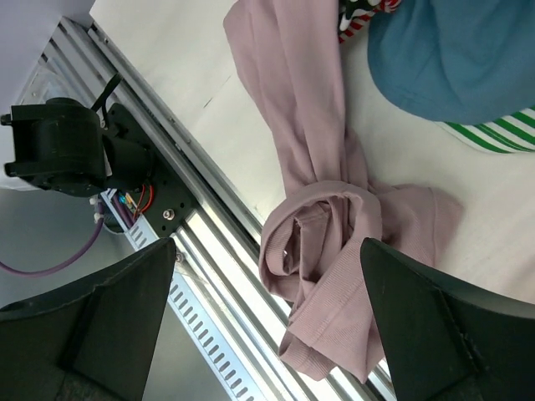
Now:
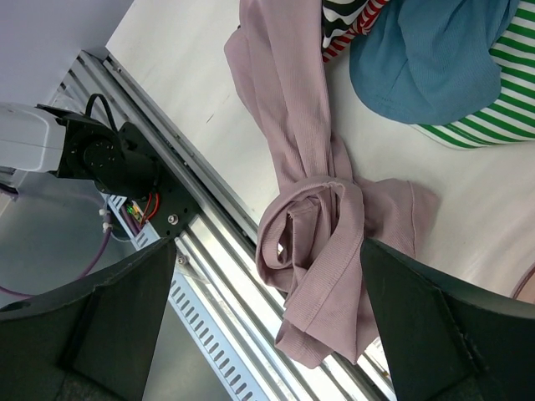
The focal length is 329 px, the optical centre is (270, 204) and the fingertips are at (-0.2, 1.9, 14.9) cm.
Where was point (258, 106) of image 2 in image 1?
[262, 94]
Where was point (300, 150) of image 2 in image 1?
[310, 149]
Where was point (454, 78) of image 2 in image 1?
[495, 73]
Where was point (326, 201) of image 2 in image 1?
[338, 209]
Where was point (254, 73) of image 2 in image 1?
[258, 55]
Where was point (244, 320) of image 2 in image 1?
[245, 323]
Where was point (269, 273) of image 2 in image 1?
[273, 280]
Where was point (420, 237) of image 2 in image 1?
[441, 251]
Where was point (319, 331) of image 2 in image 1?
[327, 348]
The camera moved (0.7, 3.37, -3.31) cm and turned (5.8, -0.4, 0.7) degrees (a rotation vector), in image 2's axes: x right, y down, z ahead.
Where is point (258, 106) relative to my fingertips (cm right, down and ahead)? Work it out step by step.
Same point in image 1: (262, 94)
Lens distortion: small
With the camera's turn undone = (262, 94) rotated by (-5.8, 0.4, -0.7) degrees = (263, 130)
Disparity in y = 130 − 106 = 24 px
Pixels from centre = 130 − 204 = -74 px
Depth = (focal length × move down − pixels from centre × move ahead) ÷ disparity = (329 × 3.37 − (-74) × (-3.31)) ÷ 24 = (1108.73 − 244.94) ÷ 24 = 863.79 ÷ 24 = 36.0 cm
Right of the camera = (x − centre x) × depth ÷ focal length = (258 − 270) × 36.0 ÷ 329 = -1.3 cm
Down from the camera = (y − centre y) × depth ÷ focal length = (106 − 204) × 36.0 ÷ 329 = -10.7 cm
From the fingertips = (right, down, depth) − fingertips = (-1.3, -10.7, 36.0) − (-0.2, 1.9, 14.9) = (-1.1, -12.6, 21.1) cm
Between the fingers? no
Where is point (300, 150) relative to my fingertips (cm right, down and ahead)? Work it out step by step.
Same point in image 1: (310, 149)
Lens distortion: small
With the camera's turn undone = (310, 149) rotated by (-5.8, 0.4, -0.7) degrees = (311, 182)
Disparity in y = 182 − 150 = 32 px
Pixels from centre = 182 − 204 = -22 px
Depth = (focal length × move down − pixels from centre × move ahead) ÷ disparity = (329 × 3.37 − (-22) × (-3.31)) ÷ 32 = (1108.73 − 72.82) ÷ 32 = 1035.91 ÷ 32 = 32.4 cm
Right of the camera = (x − centre x) × depth ÷ focal length = (300 − 270) × 32.4 ÷ 329 = 3.0 cm
Down from the camera = (y − centre y) × depth ÷ focal length = (150 − 204) × 32.4 ÷ 329 = -5.3 cm
From the fingertips = (right, down, depth) − fingertips = (3.0, -5.3, 32.4) − (-0.2, 1.9, 14.9) = (3.2, -7.2, 17.5) cm
Between the fingers? no
